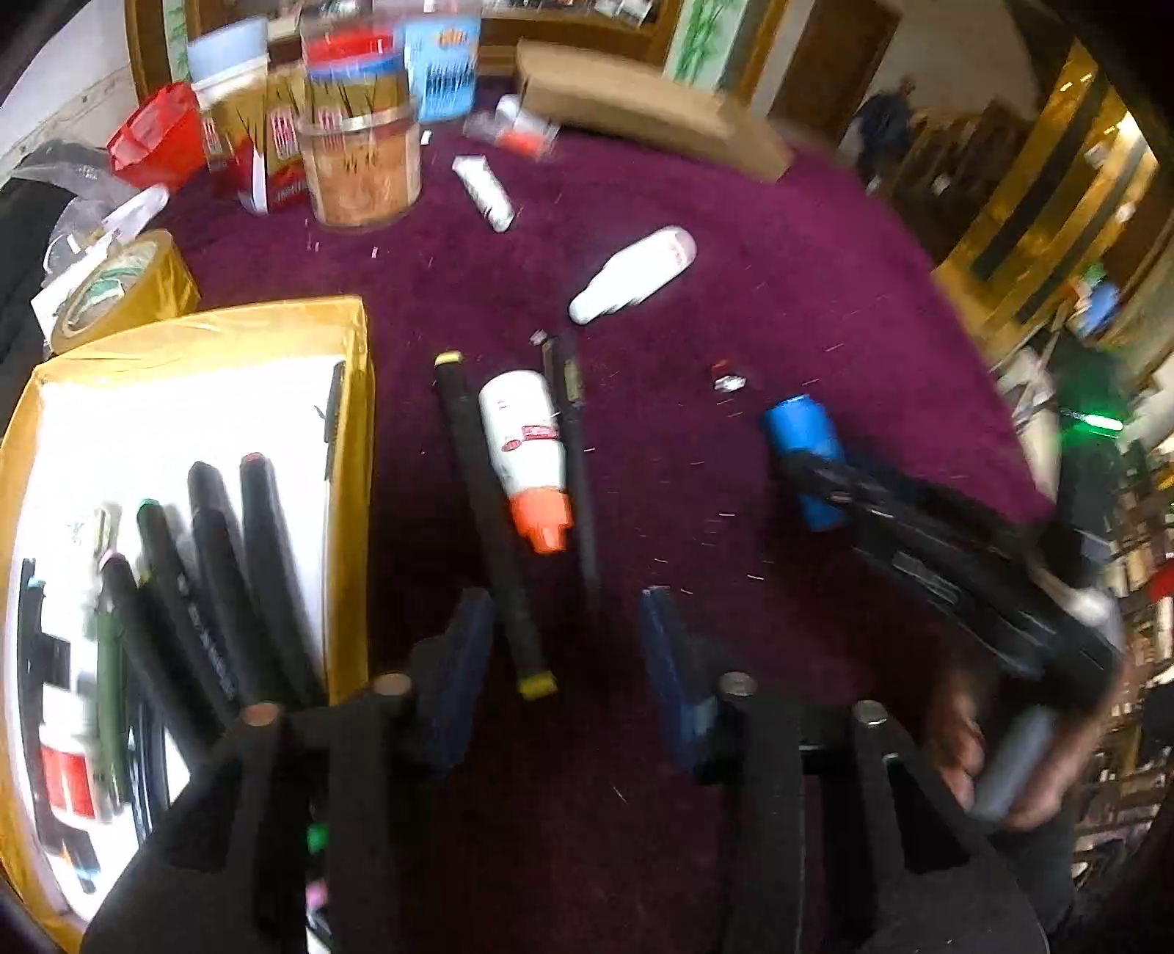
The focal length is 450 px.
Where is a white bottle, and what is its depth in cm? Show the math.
Position in the image: (525, 448)
Edge pixels: (495, 471), (563, 454)
Apparent size = sqrt((563 - 495)^2 + (471 - 454)^2) = 70 px
Physical size: about 2.7 cm
Depth = focal length * physical size / apparent size = 450 * 2.7 / 70 = 17.4 cm
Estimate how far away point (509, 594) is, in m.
0.153
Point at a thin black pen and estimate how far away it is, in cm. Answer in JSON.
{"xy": [573, 441], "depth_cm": 19.0}
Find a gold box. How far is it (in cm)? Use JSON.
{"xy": [353, 412], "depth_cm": 14.8}
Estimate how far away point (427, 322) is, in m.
0.216
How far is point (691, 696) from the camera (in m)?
0.072
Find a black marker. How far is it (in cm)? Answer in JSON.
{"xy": [489, 514], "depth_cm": 16.5}
